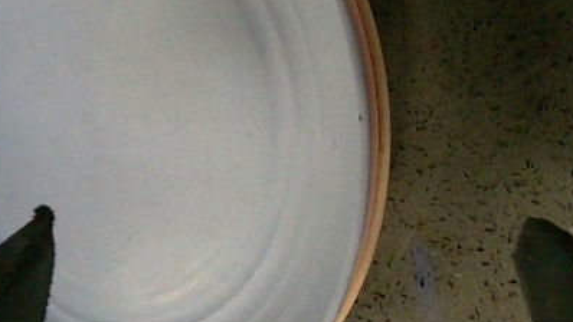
For the fingertips to be even with the light blue plate at (104, 86), the arm must advance 10.1 cm.
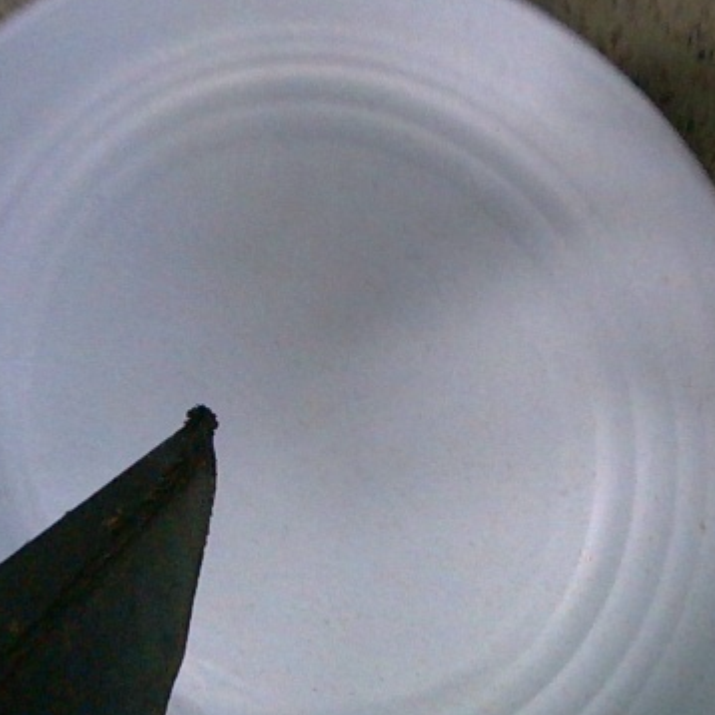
For the fingertips to be even with the light blue plate at (312, 322), the arm must advance 7.4 cm.
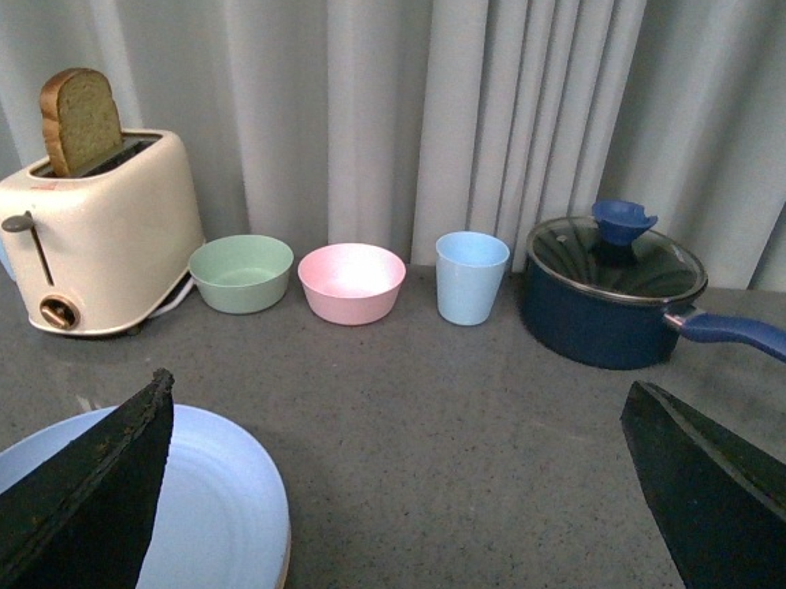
For the fingertips to be even with the blue lidded pot at (614, 290), the arm must advance 33.4 cm.
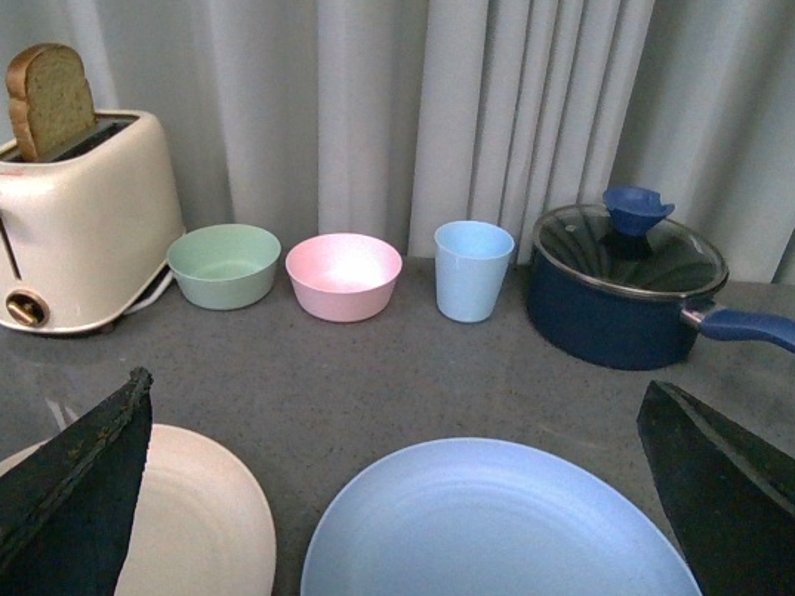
For the fingertips to be even with the dark blue lidded pot at (626, 280), the arm must advance 34.0 cm.
